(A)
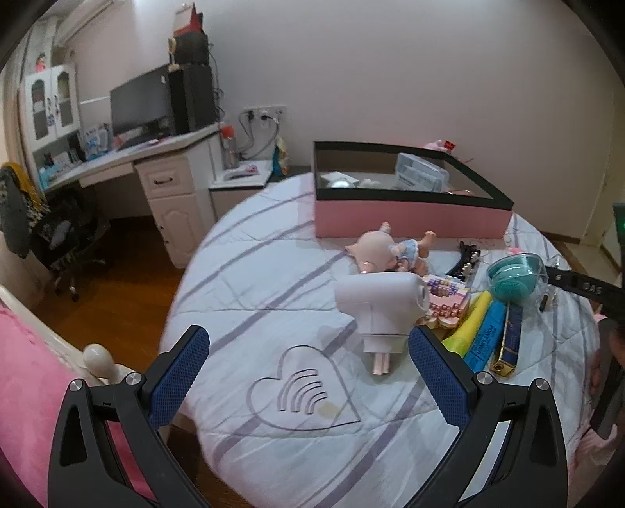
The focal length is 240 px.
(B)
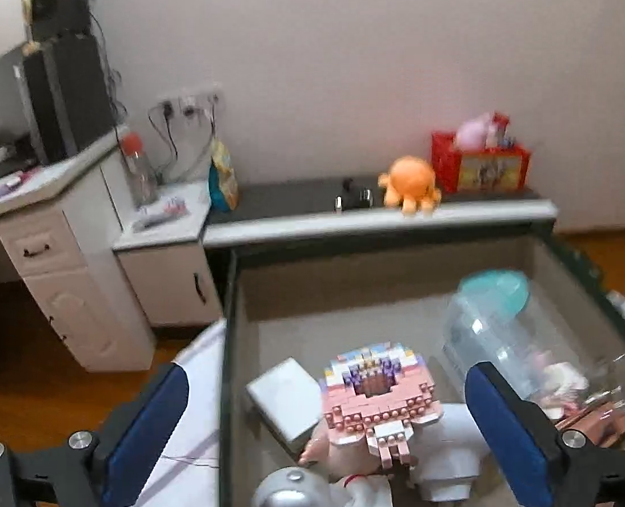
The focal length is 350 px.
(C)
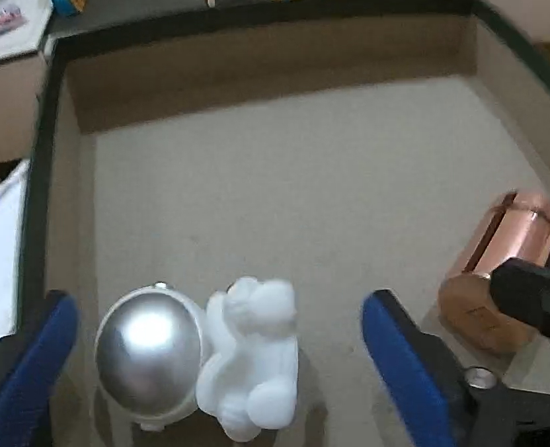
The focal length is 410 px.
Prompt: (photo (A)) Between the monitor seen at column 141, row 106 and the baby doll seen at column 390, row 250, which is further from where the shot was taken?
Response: monitor

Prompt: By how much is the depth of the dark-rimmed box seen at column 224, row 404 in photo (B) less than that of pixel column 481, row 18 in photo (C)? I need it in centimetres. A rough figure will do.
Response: 6

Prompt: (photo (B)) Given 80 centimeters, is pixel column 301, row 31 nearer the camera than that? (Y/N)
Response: N.

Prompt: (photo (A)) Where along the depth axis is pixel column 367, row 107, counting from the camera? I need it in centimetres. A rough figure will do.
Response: 116

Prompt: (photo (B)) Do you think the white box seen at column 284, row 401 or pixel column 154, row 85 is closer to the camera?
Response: white box seen at column 284, row 401

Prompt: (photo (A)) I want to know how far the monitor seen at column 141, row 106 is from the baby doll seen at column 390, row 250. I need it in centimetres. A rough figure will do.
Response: 162

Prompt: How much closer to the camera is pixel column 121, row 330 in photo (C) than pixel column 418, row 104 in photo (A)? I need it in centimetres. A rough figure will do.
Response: 99

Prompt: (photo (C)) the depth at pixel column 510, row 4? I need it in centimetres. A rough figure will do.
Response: 137

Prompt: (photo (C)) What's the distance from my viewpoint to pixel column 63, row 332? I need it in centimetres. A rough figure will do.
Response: 10

